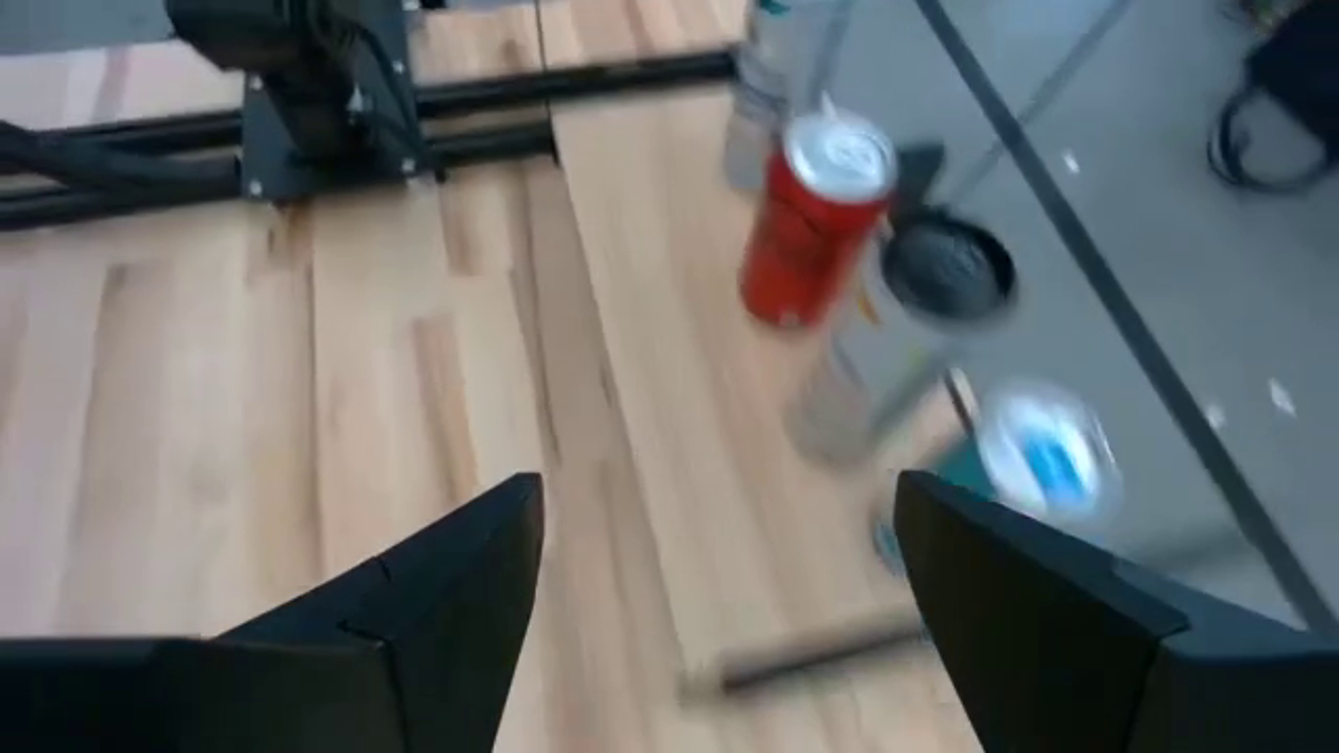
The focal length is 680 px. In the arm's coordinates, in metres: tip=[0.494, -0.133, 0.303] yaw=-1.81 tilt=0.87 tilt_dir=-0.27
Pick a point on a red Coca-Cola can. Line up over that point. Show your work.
Red Coca-Cola can: pixel (825, 201)
Where the gripper would land: (659, 684)
Gap right in the picture ≈ 0.070 m
Gap up in the picture ≈ 0.193 m
Picture right, in the arm's axes = (cos(yaw), sin(yaw)) = (cos(-1.81), sin(-1.81)) = (-0.237, -0.972)
Picture up, in the arm's axes = (-sin(yaw), cos(yaw)) = (0.972, -0.237)
Move = gap right × picture right + gap up × picture up = 0.070 × (-0.237, -0.972) + 0.193 × (0.972, -0.237) = (0.171, -0.114) m
Goal = tip + move = (0.494, -0.133) + (0.171, -0.114) = (0.665, -0.247) m
Length of the move = √(0.171² + (-0.114)²) = 0.206 m
Lined up before the move (within 0.02 m)? 0.206 ≥ 0.02, so no
